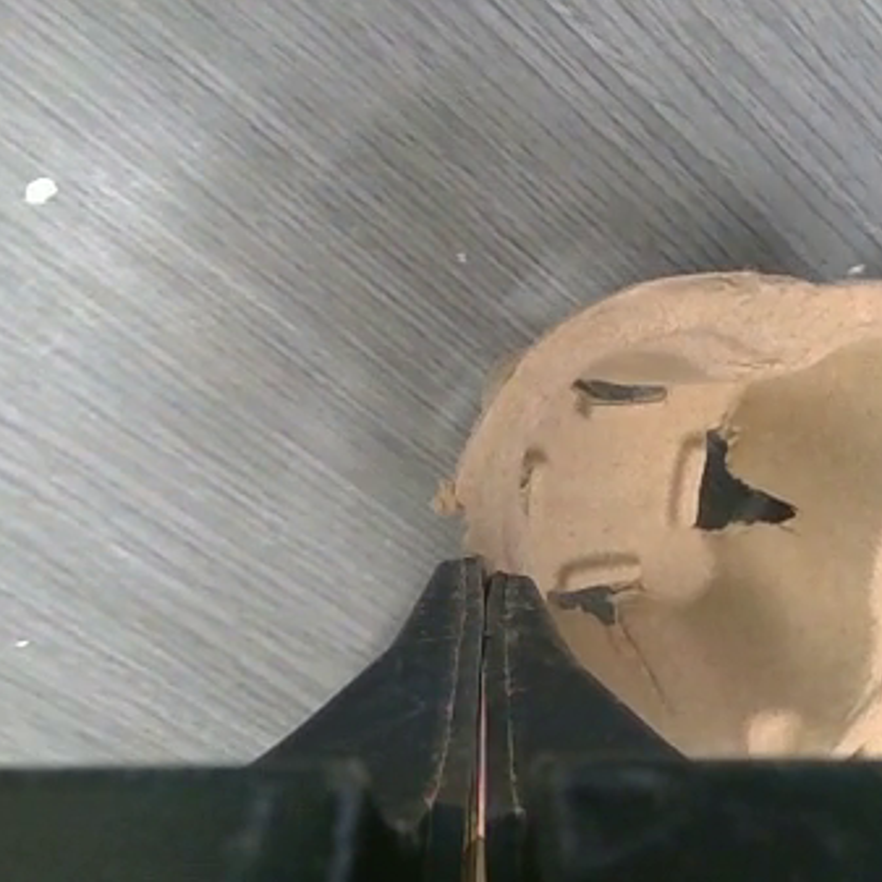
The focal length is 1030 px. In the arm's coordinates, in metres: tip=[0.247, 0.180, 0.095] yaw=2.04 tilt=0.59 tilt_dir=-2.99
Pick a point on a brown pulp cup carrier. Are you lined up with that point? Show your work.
Brown pulp cup carrier: pixel (726, 461)
Going straight down, the gripper lands at: (412, 441)
Offset right in the image ≈ 0.060 m
Offset up in the image ≈ 0.001 m
Image right, in the arm's axes = (cos(yaw), sin(yaw)) = (cos(2.04), sin(2.04)) = (-0.452, 0.892)
Image up, in the arm's axes = (-sin(yaw), cos(yaw)) = (-0.892, -0.452)
Move = offset right × image right + offset up × image up = 0.060 × (-0.452, 0.892) + 0.001 × (-0.892, -0.452) = (-0.028, 0.053) m
New position = tip + move = (0.247, 0.180) + (-0.028, 0.053) = (0.219, 0.233) m
Distance to move = √((-0.028)² + 0.053²) = 0.060 m
Lined up (within 0.02 m)? 0.060 ≥ 0.02, so no
